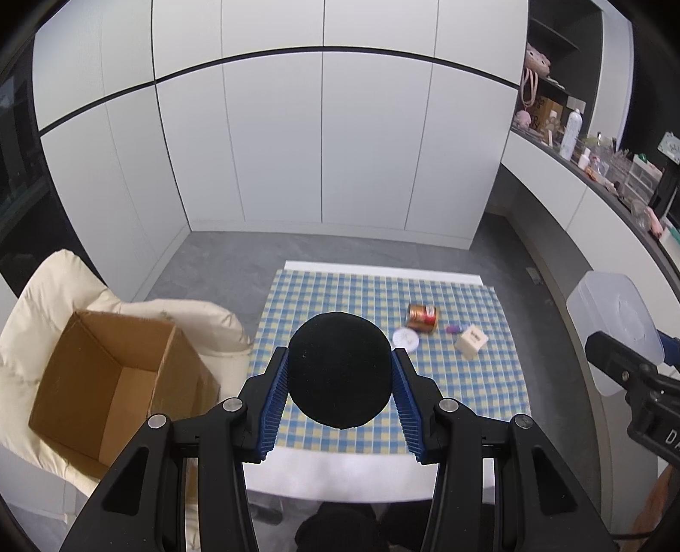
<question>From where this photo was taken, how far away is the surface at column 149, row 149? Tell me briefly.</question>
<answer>The z-distance from the camera to the surface at column 149, row 149 is 1008 mm.</answer>
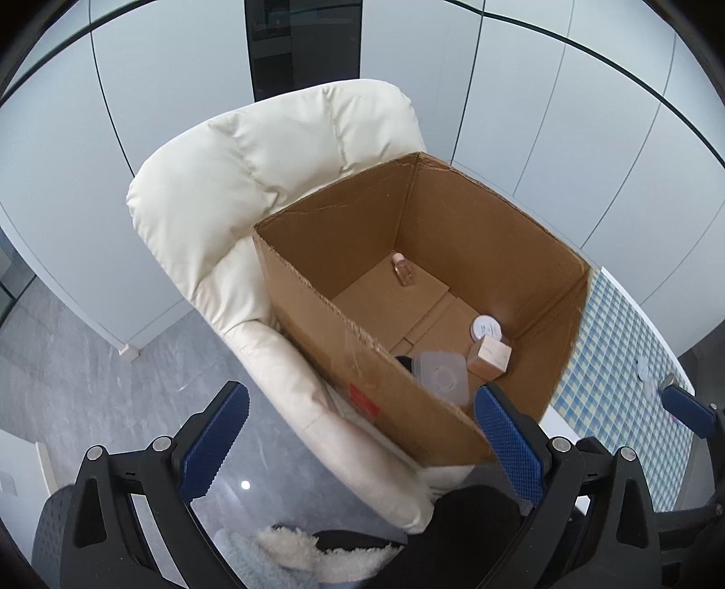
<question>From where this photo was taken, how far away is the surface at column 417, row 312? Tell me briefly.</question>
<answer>The z-distance from the camera to the surface at column 417, row 312 is 464 mm.</answer>
